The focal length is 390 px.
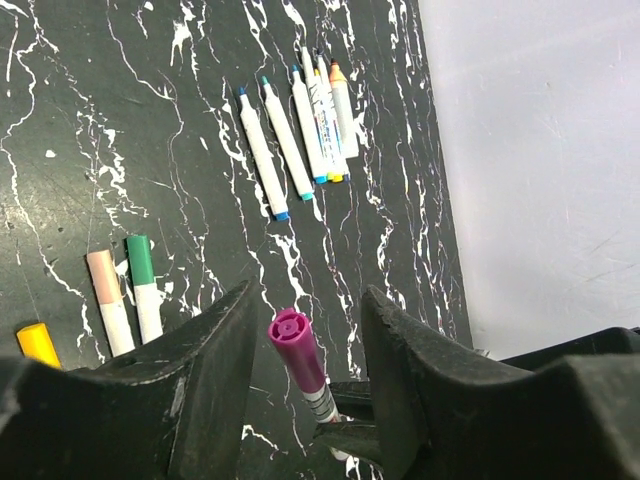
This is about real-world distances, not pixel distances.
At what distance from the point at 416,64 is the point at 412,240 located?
0.266m

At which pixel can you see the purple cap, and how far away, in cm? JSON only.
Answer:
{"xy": [289, 335], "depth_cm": 11.2}

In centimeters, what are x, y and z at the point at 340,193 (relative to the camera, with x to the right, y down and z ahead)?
(2.9, -5.2, 41.5)

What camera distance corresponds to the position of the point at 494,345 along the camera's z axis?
711 mm

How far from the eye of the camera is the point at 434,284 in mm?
581

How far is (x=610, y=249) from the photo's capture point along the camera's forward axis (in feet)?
1.854

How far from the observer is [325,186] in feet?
1.299

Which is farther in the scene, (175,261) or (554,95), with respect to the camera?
(554,95)

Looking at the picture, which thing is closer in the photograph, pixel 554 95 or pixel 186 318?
pixel 186 318

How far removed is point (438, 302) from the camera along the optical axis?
59.0cm

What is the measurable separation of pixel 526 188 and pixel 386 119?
0.274 meters

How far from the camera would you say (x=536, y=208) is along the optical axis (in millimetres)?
609

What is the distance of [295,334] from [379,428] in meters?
0.035

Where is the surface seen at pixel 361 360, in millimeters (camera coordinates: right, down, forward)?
(53, 128, 425)

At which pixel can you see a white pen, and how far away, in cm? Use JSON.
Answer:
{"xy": [318, 400], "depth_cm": 14.5}

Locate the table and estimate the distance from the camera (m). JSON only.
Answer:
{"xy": [100, 110], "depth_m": 0.233}

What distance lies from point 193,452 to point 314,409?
85mm

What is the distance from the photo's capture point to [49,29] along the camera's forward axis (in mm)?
215

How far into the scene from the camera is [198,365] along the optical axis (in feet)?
0.251
